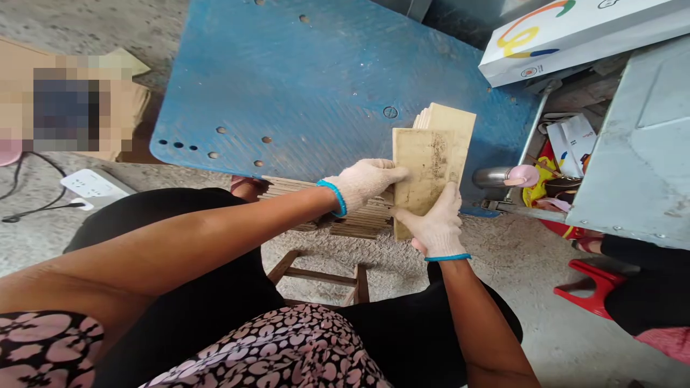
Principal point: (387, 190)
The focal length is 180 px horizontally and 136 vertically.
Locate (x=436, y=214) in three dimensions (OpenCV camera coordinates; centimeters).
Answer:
(7.5, 4.9, 27.8)

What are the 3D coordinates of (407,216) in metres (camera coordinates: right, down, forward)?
(0.030, 0.054, 0.283)

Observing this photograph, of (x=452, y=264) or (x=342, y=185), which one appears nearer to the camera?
(x=342, y=185)

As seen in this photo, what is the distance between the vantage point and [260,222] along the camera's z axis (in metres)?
0.170

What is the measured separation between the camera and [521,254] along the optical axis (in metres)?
0.870

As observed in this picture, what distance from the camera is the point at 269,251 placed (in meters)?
0.607

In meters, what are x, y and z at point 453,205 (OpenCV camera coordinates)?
(0.106, 0.033, 0.294)

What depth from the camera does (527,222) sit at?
84.0cm

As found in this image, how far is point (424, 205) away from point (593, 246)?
1115 millimetres

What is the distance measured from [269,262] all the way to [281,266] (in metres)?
0.156

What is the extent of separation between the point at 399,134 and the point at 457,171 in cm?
20.6

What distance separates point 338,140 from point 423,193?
0.264 m

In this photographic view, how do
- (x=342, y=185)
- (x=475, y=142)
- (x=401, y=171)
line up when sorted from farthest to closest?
(x=475, y=142)
(x=401, y=171)
(x=342, y=185)

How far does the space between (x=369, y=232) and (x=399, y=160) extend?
0.815 ft

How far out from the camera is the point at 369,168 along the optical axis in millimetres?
227

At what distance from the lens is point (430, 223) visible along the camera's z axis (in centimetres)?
27.0

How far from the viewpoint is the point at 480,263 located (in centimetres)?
80.4

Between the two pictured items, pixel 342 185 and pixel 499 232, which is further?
pixel 499 232

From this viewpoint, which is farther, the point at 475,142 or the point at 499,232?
the point at 499,232

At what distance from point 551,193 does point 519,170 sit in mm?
628

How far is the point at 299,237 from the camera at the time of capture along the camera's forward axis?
2.021 ft

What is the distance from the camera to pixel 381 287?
2.320 feet

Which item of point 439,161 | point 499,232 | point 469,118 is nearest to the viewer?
point 439,161
